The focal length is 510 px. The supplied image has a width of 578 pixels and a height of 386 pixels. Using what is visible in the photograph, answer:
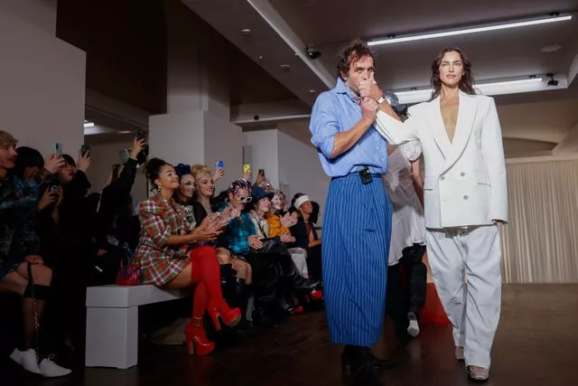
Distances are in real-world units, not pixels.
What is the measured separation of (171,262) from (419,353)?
4.76ft

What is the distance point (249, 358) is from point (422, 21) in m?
3.93

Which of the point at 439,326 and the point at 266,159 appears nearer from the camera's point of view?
the point at 439,326

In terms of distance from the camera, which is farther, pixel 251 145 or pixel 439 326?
pixel 251 145

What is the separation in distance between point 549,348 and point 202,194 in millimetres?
2469

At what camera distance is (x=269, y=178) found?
6.67 meters

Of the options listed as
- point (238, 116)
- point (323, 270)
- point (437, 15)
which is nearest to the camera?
point (323, 270)

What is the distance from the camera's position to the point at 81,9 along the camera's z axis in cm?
551

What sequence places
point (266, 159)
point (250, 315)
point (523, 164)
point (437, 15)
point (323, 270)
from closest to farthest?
point (323, 270), point (250, 315), point (437, 15), point (266, 159), point (523, 164)

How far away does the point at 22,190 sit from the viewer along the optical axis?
2578 millimetres

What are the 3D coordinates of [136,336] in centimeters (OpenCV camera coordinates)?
(-80, 75, 269)

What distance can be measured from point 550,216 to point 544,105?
2.99 metres

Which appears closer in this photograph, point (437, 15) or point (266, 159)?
point (437, 15)

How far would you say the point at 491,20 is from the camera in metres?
5.18

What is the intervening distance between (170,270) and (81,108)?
160cm

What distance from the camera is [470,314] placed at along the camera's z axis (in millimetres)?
2176

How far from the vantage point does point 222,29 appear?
4754 millimetres

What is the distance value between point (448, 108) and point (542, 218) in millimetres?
9182

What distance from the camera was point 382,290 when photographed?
6.93 ft

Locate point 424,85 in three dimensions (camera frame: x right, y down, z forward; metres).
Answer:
(1.92, -1.51, 7.24)

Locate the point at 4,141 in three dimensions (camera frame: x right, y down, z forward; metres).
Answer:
(-1.43, -0.26, 2.59)

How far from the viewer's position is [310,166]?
796 centimetres

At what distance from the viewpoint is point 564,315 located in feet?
14.2
